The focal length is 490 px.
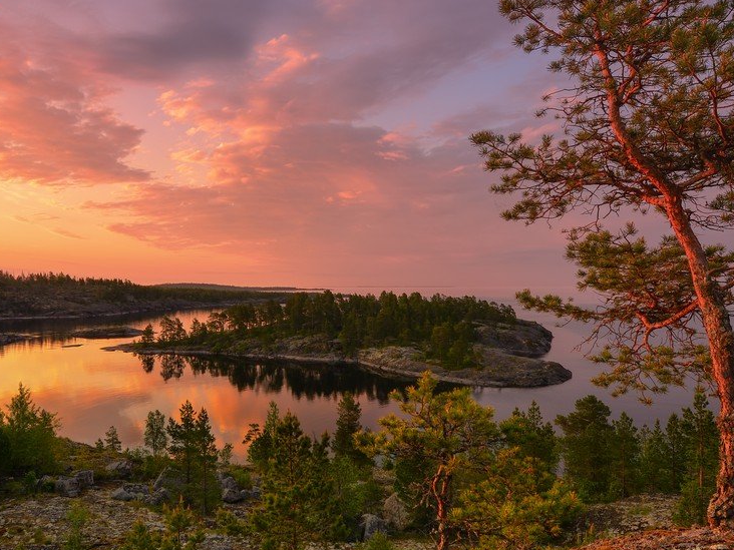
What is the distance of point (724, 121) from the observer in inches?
489

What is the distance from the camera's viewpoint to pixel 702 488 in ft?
153

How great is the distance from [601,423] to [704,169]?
56.8 m

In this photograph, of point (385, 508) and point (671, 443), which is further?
point (671, 443)

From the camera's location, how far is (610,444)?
63613 millimetres

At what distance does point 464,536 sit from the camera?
1687cm

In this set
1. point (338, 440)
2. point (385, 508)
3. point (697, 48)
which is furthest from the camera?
point (338, 440)

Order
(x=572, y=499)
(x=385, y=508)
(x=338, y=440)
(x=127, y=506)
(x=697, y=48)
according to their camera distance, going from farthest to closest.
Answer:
(x=338, y=440) > (x=385, y=508) > (x=127, y=506) > (x=572, y=499) > (x=697, y=48)

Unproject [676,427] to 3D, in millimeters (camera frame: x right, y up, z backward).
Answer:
(36316, -18894, -64682)

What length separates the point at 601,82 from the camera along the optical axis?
1395 centimetres

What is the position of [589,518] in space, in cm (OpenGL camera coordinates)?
(2169, -2500, -5238)

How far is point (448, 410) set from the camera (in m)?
14.4

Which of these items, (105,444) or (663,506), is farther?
(105,444)

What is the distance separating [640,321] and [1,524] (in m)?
42.2

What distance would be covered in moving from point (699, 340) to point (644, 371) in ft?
6.45

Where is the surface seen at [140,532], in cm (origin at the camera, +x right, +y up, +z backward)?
(-886, -1003, -1747)

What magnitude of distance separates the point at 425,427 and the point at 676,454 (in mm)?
61661

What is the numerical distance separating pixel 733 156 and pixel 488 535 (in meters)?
11.4

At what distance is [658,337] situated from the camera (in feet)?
53.5

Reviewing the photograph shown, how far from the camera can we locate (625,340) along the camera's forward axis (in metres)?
15.4

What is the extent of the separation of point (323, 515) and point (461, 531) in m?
6.65

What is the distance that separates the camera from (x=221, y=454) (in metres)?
57.5
